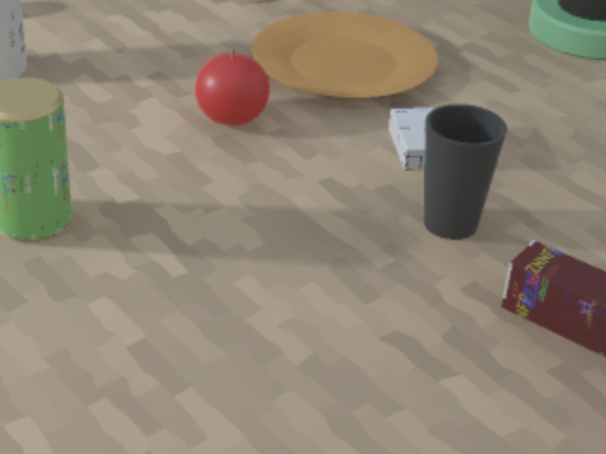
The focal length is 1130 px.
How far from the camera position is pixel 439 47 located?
1243 mm

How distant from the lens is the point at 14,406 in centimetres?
76.9

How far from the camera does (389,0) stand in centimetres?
133.7

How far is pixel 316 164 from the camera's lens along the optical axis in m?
1.038

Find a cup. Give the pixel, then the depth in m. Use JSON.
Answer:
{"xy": [458, 167], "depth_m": 0.904}

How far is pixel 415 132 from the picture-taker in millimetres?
1048

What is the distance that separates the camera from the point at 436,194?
931 millimetres
